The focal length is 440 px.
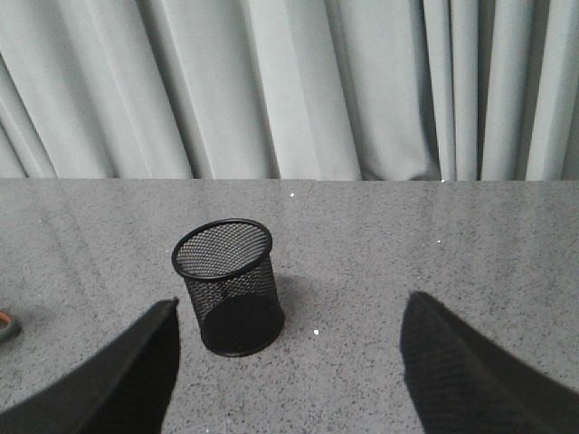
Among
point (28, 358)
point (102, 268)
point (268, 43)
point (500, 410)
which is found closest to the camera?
point (500, 410)

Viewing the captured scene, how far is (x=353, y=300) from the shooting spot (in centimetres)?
44.9

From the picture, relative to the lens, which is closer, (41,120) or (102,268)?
(102,268)

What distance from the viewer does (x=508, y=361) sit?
0.08 metres

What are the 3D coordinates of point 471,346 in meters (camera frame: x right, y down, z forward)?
(0.034, 0.026, 0.084)

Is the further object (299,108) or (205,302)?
(299,108)

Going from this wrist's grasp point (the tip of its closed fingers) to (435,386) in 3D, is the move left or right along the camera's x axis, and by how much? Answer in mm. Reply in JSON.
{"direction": "right", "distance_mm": 29}

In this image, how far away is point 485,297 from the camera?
1.408 ft

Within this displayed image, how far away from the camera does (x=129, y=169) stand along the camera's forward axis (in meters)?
0.79

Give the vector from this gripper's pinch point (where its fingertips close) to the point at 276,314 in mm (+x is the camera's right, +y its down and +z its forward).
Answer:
(-17, 70, 304)

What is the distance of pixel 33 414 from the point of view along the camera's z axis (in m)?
0.07

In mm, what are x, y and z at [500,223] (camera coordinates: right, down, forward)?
(245, 19, 526)

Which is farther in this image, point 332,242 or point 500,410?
point 332,242

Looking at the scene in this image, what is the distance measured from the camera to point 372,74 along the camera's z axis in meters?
0.62

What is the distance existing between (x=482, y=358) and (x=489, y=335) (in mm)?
349

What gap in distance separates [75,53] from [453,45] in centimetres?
56.4

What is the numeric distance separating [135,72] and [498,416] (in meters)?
0.68

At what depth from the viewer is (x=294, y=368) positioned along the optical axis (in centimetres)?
38.6

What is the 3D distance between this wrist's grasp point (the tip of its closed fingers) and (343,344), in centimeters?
30.3

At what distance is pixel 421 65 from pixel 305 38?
160 millimetres

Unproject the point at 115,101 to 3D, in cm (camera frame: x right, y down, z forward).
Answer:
(-28.8, -17.2, 72.3)

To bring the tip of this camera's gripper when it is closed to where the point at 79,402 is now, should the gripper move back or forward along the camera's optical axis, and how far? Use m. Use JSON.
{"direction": "back", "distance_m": 0.048}

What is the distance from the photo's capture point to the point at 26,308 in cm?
50.3

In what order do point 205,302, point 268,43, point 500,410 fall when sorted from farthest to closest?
point 268,43, point 205,302, point 500,410

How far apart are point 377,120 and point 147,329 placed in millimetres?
606

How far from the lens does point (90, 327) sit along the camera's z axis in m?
0.46

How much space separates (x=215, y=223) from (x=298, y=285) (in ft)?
0.39
